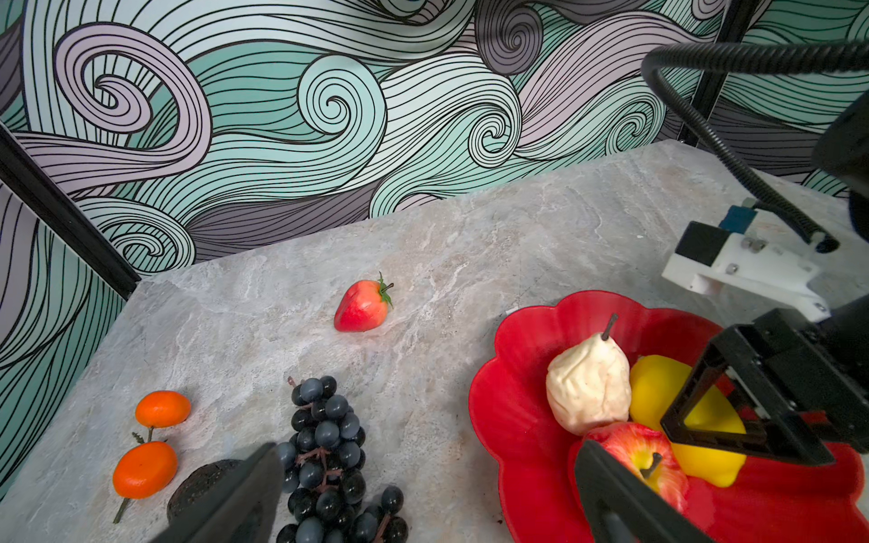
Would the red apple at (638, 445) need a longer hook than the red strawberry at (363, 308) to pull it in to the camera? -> no
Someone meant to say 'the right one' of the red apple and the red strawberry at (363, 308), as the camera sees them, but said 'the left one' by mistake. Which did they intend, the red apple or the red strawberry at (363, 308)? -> the red apple
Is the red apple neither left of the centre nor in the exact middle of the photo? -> yes
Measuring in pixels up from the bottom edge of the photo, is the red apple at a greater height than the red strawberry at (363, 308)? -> no
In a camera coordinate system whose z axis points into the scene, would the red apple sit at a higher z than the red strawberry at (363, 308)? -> no
